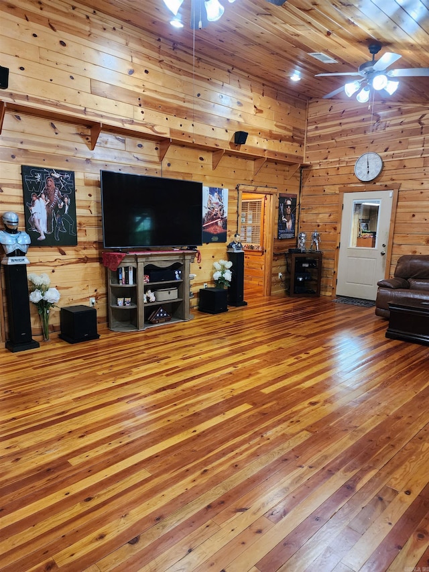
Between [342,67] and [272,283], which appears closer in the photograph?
[342,67]

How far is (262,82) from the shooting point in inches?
257

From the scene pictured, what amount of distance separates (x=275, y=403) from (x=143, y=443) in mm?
1100

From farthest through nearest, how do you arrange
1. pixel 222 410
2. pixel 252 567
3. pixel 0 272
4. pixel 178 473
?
pixel 0 272
pixel 222 410
pixel 178 473
pixel 252 567

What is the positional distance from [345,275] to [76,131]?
544 centimetres

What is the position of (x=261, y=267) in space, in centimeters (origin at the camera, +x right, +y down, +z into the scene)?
(103, -41, 801)

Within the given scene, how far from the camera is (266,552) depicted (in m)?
1.57

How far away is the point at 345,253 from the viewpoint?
286 inches

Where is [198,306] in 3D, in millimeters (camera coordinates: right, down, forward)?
(-269, 343, 6234)

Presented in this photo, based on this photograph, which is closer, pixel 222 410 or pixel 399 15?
pixel 222 410

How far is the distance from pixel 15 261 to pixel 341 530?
379 centimetres

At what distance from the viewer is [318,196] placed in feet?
24.9

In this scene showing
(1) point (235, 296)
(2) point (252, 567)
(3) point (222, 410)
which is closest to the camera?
(2) point (252, 567)

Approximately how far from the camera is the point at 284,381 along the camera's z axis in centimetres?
335

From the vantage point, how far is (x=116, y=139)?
16.0 ft

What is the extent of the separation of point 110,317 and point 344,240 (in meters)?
4.81

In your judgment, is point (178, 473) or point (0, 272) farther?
point (0, 272)

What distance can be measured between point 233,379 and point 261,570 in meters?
1.92

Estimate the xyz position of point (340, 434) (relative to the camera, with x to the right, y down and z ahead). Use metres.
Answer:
(0.86, 1.01, 2.49)

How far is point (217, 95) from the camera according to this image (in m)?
5.90

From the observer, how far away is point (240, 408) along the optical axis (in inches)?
111

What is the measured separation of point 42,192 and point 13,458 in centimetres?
307

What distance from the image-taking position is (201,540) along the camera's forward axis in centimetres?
162
